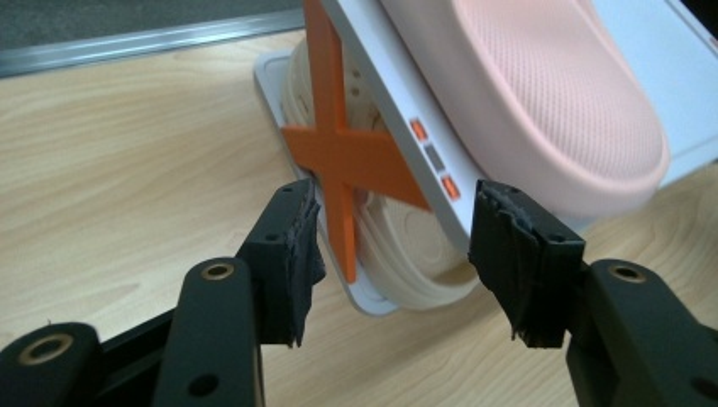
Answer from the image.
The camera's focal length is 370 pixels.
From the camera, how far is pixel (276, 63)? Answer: About 13.6 inches.
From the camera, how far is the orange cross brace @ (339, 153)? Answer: About 8.6 inches.
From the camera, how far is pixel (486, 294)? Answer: About 12.5 inches.
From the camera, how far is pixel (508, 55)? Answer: About 5.5 inches.
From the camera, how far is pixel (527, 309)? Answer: About 3.0 inches.
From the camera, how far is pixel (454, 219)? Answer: About 5.4 inches.
